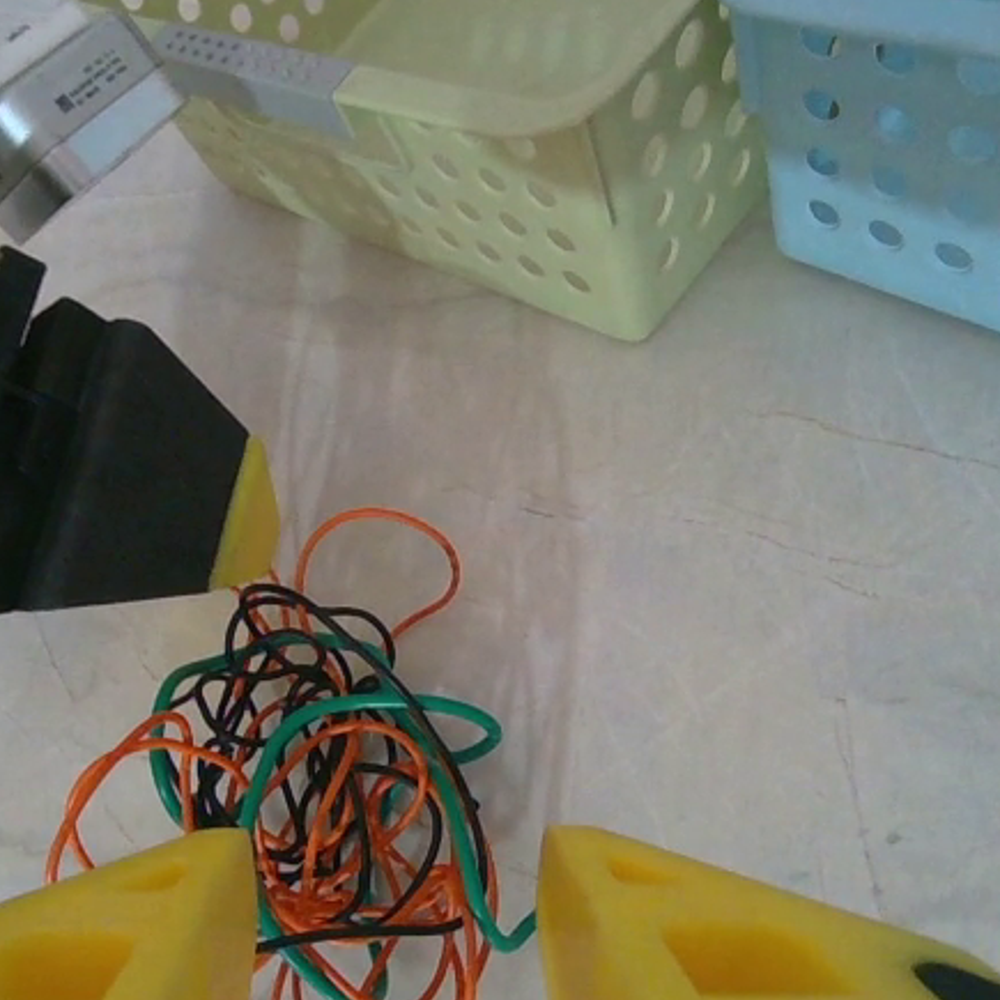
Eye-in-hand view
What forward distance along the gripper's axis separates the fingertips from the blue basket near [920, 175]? about 117 millimeters
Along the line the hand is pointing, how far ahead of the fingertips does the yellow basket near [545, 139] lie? about 127 millimeters
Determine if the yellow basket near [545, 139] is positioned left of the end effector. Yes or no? no
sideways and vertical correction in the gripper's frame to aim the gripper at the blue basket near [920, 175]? right: 101 millimeters and up: 58 millimeters
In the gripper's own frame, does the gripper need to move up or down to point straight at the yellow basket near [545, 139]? up
